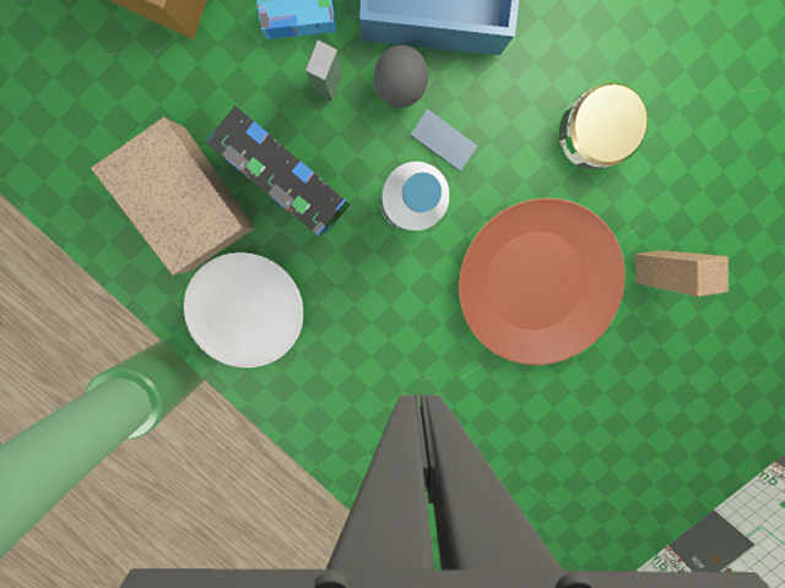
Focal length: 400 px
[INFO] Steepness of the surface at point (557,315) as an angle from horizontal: 1°
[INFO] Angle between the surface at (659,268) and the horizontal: 90°
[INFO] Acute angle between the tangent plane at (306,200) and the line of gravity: 90°
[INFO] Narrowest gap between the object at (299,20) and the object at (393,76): 2.3 in
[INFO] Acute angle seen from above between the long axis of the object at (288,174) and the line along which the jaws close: 40°
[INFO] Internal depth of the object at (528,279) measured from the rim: 0.8 in
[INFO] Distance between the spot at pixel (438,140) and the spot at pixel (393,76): 3.5 in
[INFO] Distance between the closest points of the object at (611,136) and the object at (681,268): 4.4 in
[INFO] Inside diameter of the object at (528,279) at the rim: 7.6 in
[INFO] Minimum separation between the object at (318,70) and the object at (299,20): 1.3 in
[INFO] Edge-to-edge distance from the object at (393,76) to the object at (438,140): 0.7 in
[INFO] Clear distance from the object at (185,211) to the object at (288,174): 1.1 in
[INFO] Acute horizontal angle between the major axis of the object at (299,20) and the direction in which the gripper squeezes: 8°
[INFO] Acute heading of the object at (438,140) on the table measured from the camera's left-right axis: 34°
